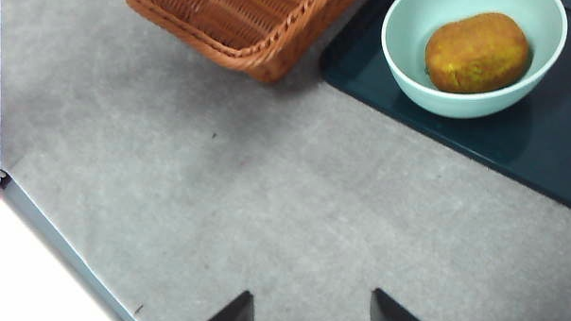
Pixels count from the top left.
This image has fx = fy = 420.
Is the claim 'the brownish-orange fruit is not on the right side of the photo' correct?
No.
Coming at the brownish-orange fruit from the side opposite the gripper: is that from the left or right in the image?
Right.
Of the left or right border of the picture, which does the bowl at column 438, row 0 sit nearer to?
Right.
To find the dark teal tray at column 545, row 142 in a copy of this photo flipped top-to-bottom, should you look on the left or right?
Right.
